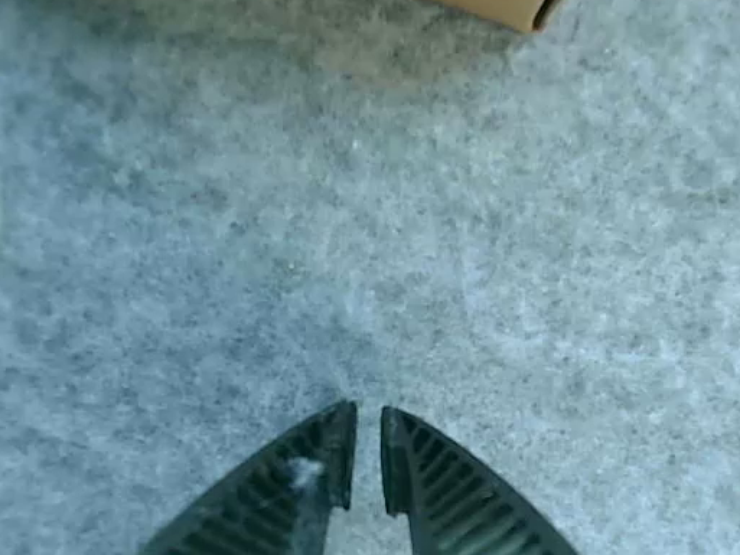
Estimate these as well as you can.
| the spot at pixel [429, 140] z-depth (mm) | 140 |
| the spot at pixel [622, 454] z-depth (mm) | 134 |
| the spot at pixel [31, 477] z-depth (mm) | 128 |
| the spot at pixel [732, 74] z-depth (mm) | 145 |
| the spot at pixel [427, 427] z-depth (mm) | 115 |
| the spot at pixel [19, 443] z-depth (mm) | 129 |
